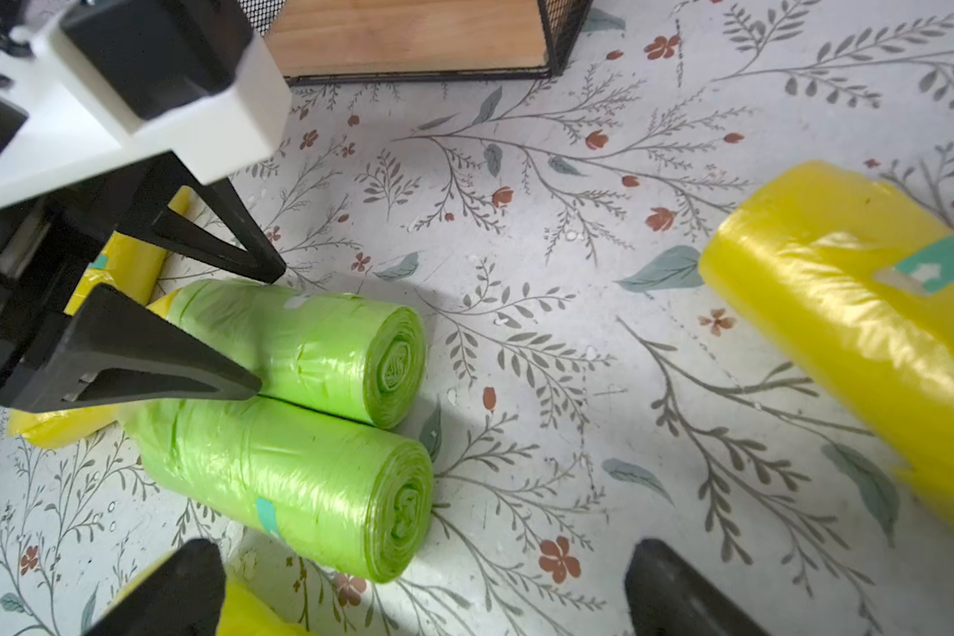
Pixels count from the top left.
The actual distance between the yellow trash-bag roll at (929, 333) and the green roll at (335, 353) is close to eighteen centimetres.
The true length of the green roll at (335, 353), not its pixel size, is thirteen centimetres.
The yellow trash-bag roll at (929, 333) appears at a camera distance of eleven centimetres.
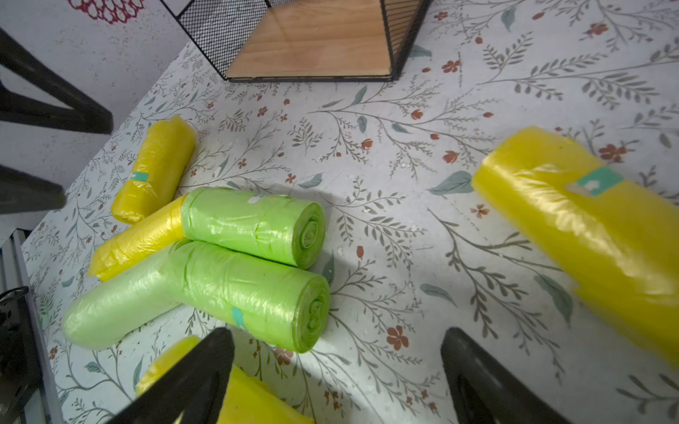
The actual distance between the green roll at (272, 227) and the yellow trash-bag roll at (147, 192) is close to twenty-one centimetres.
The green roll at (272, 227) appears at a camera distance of eighteen centimetres.
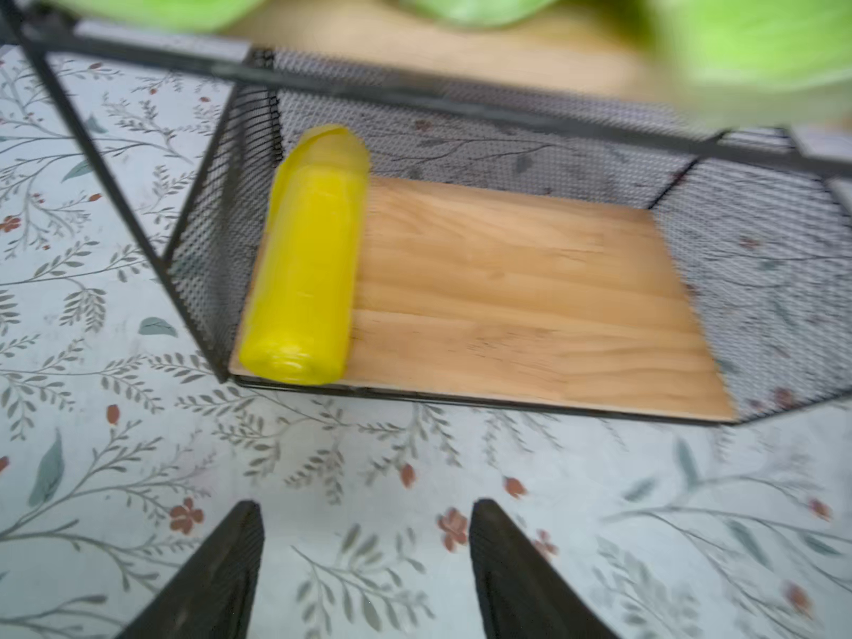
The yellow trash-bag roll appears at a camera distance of sixteen centimetres.
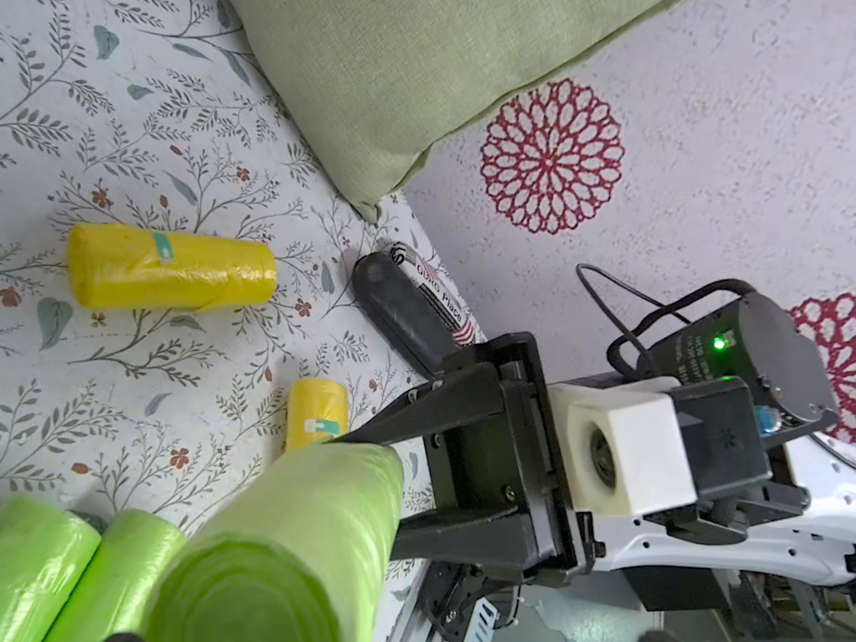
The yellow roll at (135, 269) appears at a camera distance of thirty-three centimetres.
